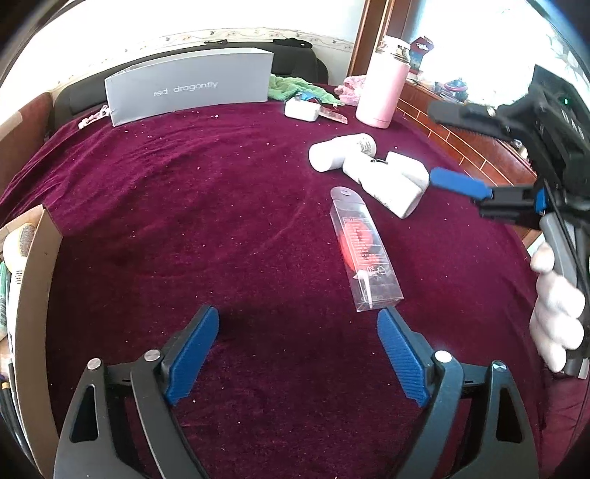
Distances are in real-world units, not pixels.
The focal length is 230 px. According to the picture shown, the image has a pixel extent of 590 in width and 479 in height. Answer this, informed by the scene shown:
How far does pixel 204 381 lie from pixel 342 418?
2.83 inches

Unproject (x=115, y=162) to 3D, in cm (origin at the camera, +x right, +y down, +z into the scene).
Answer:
(-21.2, -10.2, 18.7)

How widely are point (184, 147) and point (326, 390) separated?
0.261 m

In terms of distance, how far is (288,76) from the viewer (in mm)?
1075

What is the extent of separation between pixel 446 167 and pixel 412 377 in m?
0.363

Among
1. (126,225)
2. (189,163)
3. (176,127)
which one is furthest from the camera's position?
(176,127)

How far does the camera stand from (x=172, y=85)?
0.244 m

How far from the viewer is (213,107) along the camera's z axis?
0.972 ft

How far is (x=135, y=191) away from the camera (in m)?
0.162

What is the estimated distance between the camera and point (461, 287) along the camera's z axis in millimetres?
153

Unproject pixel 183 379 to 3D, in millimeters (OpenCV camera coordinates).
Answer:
(-40, 47, 64)

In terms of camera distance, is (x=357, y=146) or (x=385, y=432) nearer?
(x=385, y=432)

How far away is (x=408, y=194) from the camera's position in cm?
17.7

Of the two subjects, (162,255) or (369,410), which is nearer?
(369,410)

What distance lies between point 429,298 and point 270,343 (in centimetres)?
11.7

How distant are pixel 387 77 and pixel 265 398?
1.386ft

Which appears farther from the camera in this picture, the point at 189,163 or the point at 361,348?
the point at 189,163

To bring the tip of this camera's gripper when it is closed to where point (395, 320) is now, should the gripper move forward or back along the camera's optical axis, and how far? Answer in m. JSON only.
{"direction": "back", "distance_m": 0.036}

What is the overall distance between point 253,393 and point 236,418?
0.054 ft

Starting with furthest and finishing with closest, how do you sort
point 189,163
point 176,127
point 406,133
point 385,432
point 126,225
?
point 406,133 > point 176,127 > point 189,163 > point 126,225 > point 385,432

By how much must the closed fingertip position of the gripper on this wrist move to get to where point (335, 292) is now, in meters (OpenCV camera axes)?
(0.024, -0.008, 0.005)

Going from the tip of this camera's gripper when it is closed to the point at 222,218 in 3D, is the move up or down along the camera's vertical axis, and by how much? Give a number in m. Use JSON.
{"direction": "up", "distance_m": 0.057}

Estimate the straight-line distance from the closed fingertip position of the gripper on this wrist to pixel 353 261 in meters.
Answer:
0.045

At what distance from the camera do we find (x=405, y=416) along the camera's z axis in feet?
0.296

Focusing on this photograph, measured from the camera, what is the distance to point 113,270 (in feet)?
0.382

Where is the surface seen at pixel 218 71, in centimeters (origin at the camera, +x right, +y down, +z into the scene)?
(-12.0, -27.7, 25.7)

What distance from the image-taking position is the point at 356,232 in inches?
5.95
